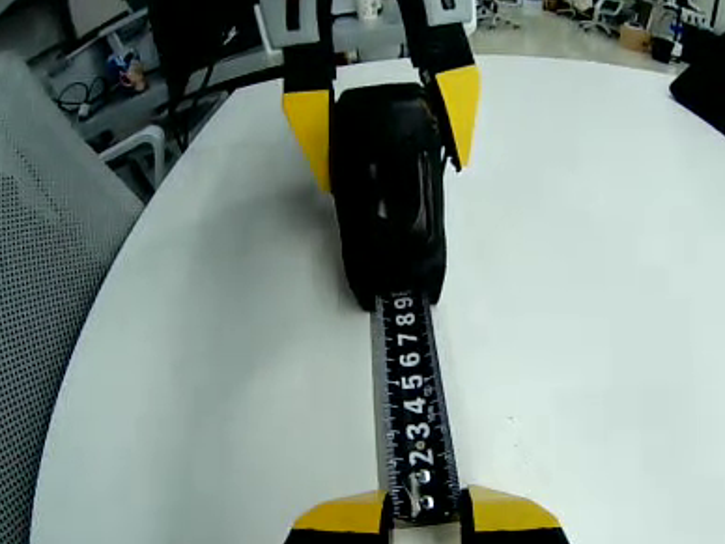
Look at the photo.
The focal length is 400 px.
1. From where this photo was taken, how far away is the tape measure?
13.4cm
2. I'm about to grab the tape measure. How wide is it?
2.3cm
